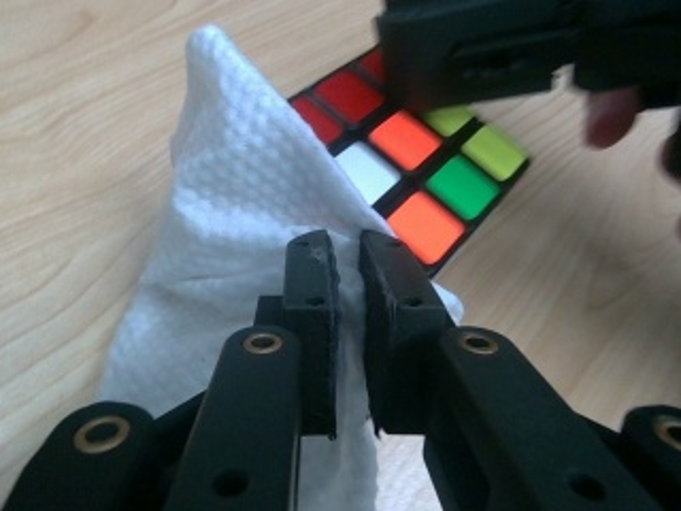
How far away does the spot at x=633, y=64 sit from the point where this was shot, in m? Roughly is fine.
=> About 0.09 m.
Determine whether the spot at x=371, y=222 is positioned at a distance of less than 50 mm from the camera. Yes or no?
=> No.
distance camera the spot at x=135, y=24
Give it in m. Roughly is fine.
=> About 0.19 m.
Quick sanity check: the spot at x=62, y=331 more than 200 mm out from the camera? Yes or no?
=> No.
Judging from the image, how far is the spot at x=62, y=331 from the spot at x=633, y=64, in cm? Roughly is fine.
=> About 15 cm.
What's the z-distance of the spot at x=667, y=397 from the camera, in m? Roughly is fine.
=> About 0.18 m.
